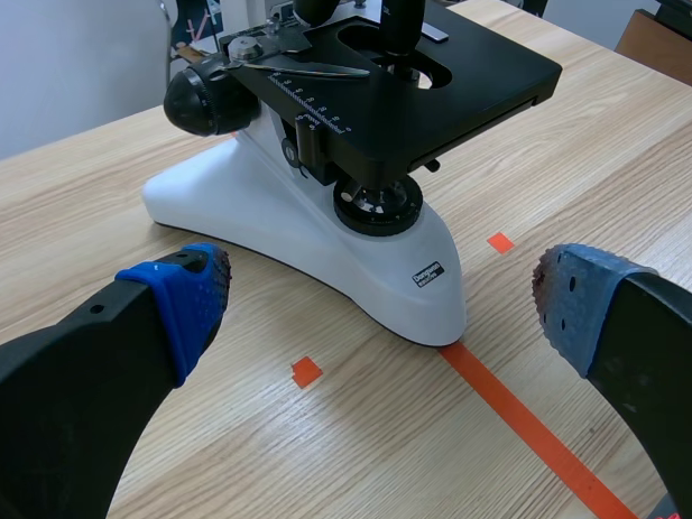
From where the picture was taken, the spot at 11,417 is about 60 mm away.
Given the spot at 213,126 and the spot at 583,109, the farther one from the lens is the spot at 583,109.
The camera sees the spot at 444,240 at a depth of 325 mm.
